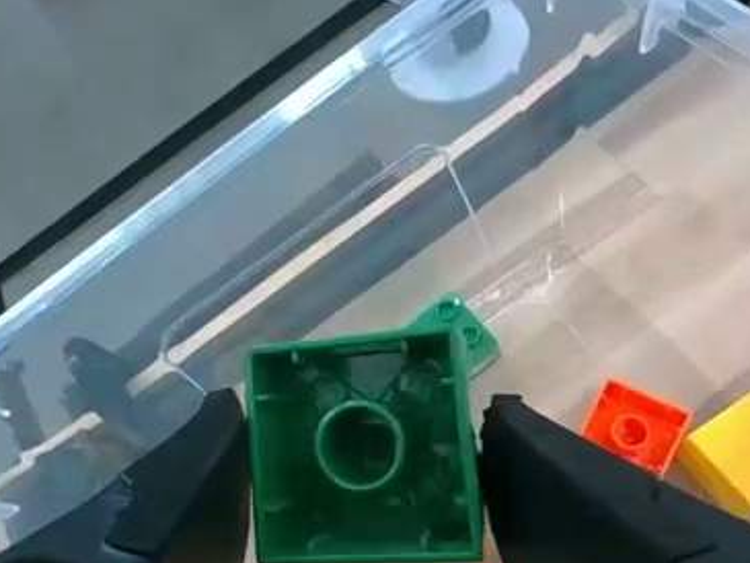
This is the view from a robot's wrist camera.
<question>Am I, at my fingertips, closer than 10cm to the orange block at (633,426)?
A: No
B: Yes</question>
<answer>A</answer>
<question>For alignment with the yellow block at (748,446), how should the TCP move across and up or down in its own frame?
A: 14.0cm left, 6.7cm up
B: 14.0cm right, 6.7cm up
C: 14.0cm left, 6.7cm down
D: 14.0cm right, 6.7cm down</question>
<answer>D</answer>
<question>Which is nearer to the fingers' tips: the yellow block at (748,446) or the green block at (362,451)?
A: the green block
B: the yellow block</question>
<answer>A</answer>
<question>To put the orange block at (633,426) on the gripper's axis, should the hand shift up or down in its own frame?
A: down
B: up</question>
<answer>A</answer>
